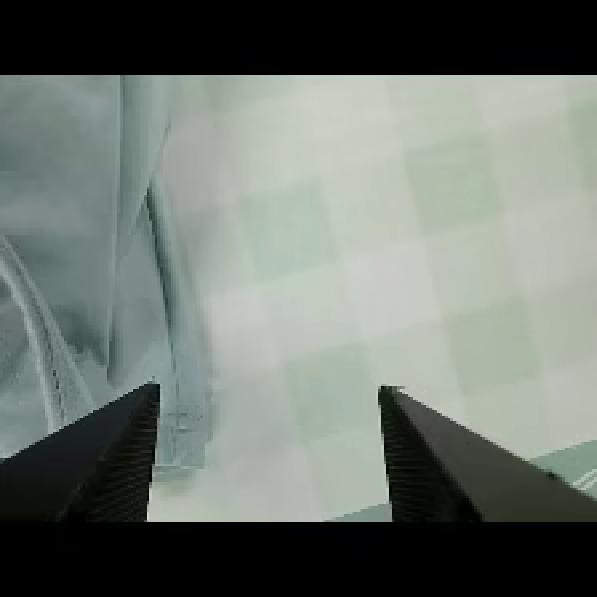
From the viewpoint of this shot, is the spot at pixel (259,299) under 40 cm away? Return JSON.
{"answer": true}

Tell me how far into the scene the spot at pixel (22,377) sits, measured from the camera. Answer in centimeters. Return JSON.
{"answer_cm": 28.3}

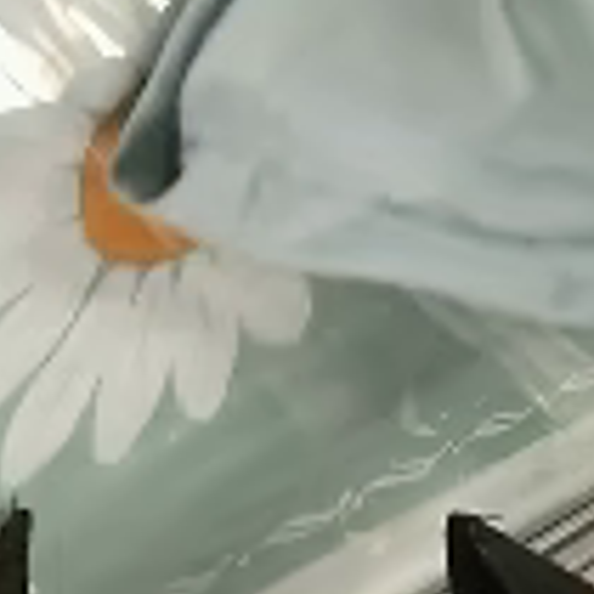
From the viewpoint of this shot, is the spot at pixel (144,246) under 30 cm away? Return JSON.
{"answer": true}

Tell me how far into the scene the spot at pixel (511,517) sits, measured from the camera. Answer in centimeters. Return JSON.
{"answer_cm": 40.6}

